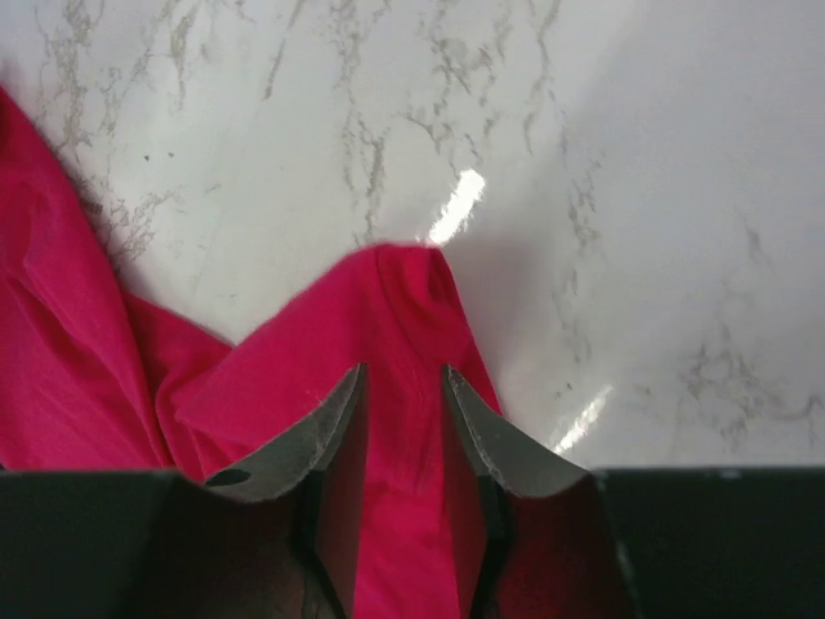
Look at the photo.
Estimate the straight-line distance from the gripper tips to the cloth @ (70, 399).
About 0.370m
